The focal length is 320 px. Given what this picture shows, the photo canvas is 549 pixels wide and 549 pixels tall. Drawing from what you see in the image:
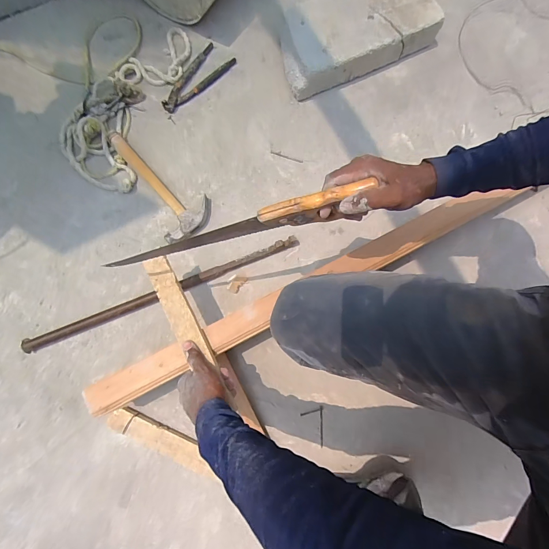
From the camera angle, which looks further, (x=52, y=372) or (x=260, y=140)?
(x=260, y=140)

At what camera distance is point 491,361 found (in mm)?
368

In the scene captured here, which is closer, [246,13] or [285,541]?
[285,541]

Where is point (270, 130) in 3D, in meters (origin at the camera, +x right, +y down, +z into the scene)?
(-0.010, -0.338, 0.754)

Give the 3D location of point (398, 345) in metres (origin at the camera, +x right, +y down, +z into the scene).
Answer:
(0.158, 0.090, 0.408)

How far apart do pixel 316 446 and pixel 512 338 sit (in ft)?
1.34

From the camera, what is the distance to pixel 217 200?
0.72 meters

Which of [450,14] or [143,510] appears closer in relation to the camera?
[143,510]

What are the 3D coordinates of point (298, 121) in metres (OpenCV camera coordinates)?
(0.056, -0.361, 0.759)

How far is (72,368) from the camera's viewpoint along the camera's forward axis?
25.58 inches

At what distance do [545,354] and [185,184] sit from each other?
2.257ft

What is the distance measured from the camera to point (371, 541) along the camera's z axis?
21.1 centimetres

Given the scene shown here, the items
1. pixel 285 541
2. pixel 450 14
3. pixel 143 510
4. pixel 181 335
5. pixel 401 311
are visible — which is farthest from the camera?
pixel 450 14

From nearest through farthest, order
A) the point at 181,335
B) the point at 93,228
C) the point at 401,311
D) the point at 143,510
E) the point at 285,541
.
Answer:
the point at 285,541 → the point at 401,311 → the point at 181,335 → the point at 143,510 → the point at 93,228

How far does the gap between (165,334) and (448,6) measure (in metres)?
1.05

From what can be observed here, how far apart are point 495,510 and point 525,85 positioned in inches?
37.17

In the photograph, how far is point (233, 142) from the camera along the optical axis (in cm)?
75.8

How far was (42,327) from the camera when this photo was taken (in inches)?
25.72

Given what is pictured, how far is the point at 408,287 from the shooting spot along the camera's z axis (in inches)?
17.11

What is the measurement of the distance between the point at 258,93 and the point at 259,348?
60.1cm

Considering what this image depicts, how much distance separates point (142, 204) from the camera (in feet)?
2.36

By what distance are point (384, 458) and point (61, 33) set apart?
126.9cm

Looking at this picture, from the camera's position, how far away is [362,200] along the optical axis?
0.38 m
